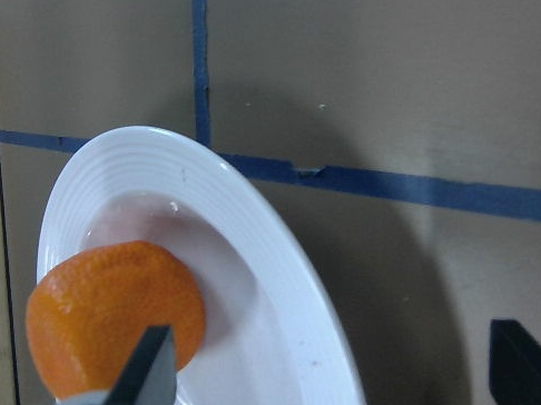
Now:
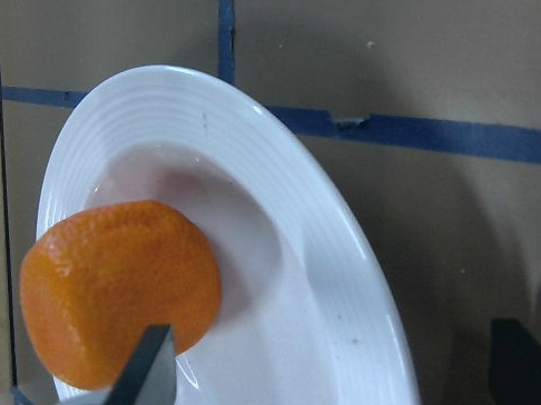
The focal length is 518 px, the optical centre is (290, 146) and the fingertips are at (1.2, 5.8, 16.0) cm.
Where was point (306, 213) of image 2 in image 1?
[271, 256]
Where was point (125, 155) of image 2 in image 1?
[115, 201]
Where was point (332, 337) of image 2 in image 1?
[297, 360]
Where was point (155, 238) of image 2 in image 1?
[144, 276]
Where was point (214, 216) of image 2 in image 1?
[196, 253]
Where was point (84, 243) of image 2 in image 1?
[82, 283]
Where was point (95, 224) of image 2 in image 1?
[91, 265]
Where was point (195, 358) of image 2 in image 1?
[185, 379]
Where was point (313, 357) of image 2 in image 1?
[286, 376]
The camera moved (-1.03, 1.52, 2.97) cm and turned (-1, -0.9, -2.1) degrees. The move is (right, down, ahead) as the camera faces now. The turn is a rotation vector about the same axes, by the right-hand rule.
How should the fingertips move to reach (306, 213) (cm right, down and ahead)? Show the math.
In image 1: (271, 256)
Lens distortion: small
Without the rotation = (271, 256) rotated by (1, 0.9, 2.1) degrees = (275, 246)
Disparity in y = 246 − 213 = 33 px
Pixels from centre = 246 − 146 = 100 px
Depth = (focal length × move down − pixels from centre × move ahead) / disparity = (518 × 1.52 − 100 × 2.97) / 33 = (787.36 − 297) / 33 = 490.36 / 33 = 14.9 cm
Right of the camera = (x − centre x) × depth / focal length = (306 − 290) × 14.9 / 518 = 0.5 cm
Down from the camera = (y − centre y) × depth / focal length = (213 − 146) × 14.9 / 518 = 1.9 cm
Offset = (right, down, depth) − fingertips = (0.5, 1.9, 14.9) − (1.2, 5.8, 16.0) = (-0.7, -3.9, -1.1) cm
Would the fingertips close on that exact spot? no
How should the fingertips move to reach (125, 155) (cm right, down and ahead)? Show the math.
In image 1: (115, 201)
Lens distortion: small
Without the rotation = (115, 201) rotated by (1, 0.9, 2.1) degrees = (123, 185)
Disparity in y = 185 − 155 = 30 px
Pixels from centre = 185 − 146 = 39 px
Depth = (focal length × move down − pixels from centre × move ahead) / disparity = (518 × 1.52 − 39 × 2.97) / 30 = (787.36 − 115.83) / 30 = 671.53 / 30 = 22.4 cm
Right of the camera = (x − centre x) × depth / focal length = (125 − 290) × 22.4 / 518 = -7.1 cm
Down from the camera = (y − centre y) × depth / focal length = (155 − 146) × 22.4 / 518 = 0.4 cm
Offset = (right, down, depth) − fingertips = (-7.1, 0.4, 22.4) − (1.2, 5.8, 16.0) = (-8.3, -5.4, 6.4) cm
Would the fingertips close on that exact spot? no
